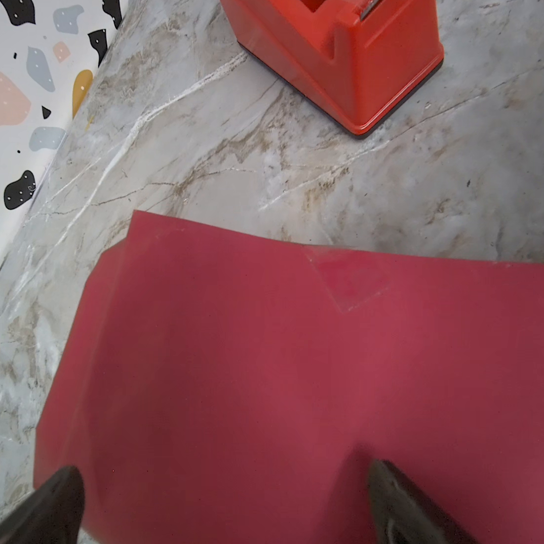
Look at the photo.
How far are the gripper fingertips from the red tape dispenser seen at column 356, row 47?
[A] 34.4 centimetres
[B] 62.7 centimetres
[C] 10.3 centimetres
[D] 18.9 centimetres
D
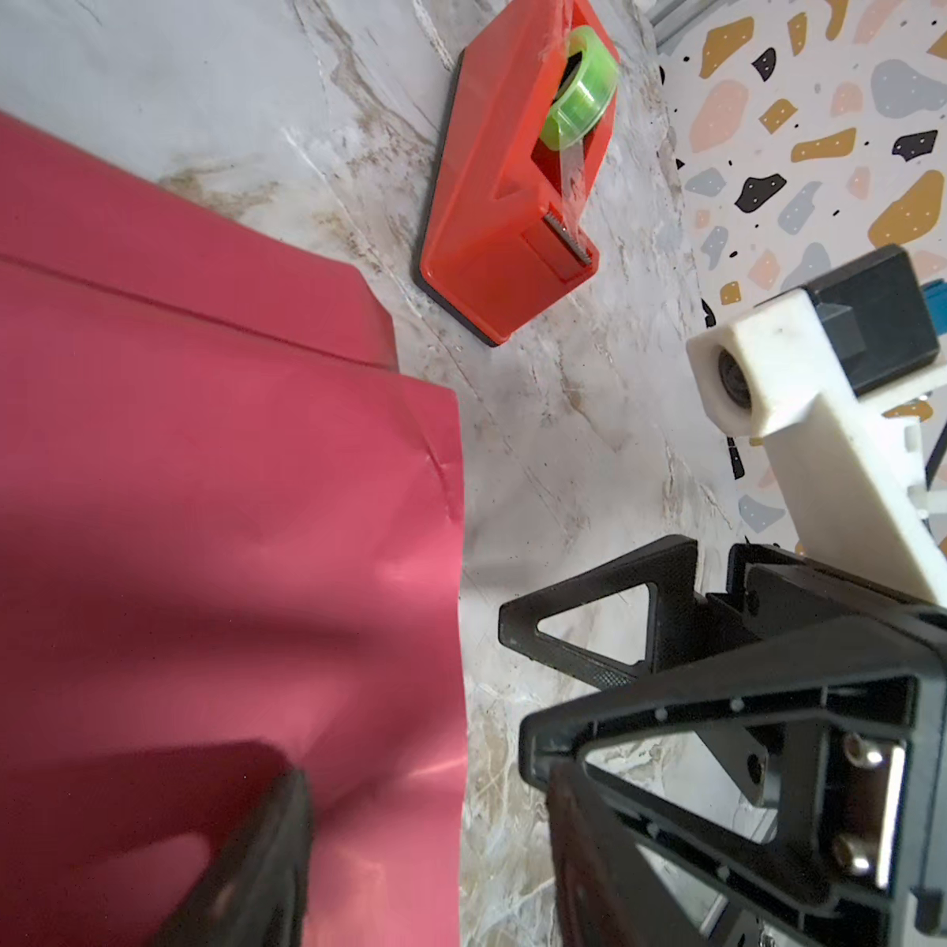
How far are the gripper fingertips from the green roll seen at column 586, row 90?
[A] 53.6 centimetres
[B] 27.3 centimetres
B
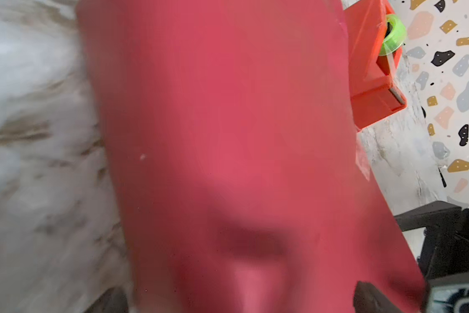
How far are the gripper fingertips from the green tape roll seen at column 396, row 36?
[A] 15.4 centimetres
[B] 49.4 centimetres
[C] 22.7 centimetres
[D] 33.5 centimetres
D
